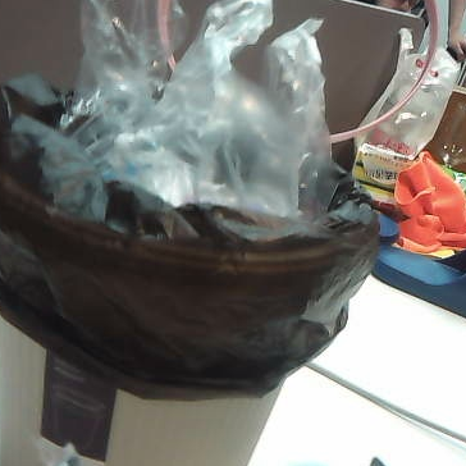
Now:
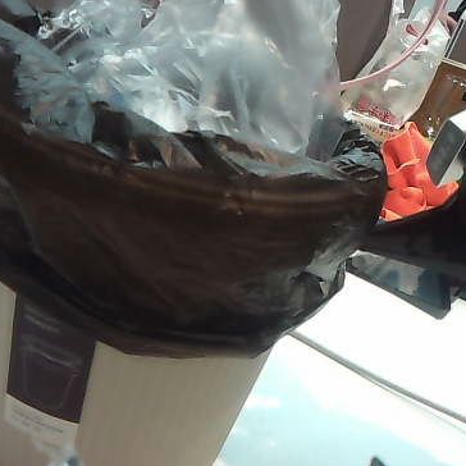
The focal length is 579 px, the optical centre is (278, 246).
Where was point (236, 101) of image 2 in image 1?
[230, 175]
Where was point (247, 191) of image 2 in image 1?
[241, 255]
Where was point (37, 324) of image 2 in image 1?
[65, 374]
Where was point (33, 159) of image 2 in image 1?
[57, 237]
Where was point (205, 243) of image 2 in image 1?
[206, 302]
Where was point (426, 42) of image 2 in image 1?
[436, 75]
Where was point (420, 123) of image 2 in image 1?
[435, 152]
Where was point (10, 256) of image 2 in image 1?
[40, 317]
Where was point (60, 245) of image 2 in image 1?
[82, 307]
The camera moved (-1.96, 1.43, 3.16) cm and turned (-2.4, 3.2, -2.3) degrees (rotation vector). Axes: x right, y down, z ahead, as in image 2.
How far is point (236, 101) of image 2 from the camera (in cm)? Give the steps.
Match in image 1: (230, 175)
Lens distortion: small
Corrected for the turn = (230, 175) rotated by (2.4, -3.2, 2.3) degrees = (200, 147)
Shift in y = 147 - 101 = 46 px
Pixels from centre = 147 - 246 = -99 px
Depth = (focal length * move down - pixels from centre * move ahead) / shift = (579 * 1.43 - (-99) * 3.16) / 46 = (827.97 - (-312.84)) / 46 = 1140.81 / 46 = 24.8 cm
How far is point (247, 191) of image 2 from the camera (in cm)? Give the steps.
Match in image 1: (241, 255)
Lens distortion: small
Corrected for the turn = (241, 255) rotated by (2.4, -3.2, 2.3) degrees = (209, 229)
Shift in x = 209 - 247 = -38 px
Pixels from centre = 209 - 278 = -69 px
Depth = (focal length * move right - pixels from centre * move ahead) / shift = (579 * (-1.96) - (-69) * 3.16) / (-38) = (-1134.84 - (-218.04)) / (-38) = -916.8 / (-38) = 24.1 cm
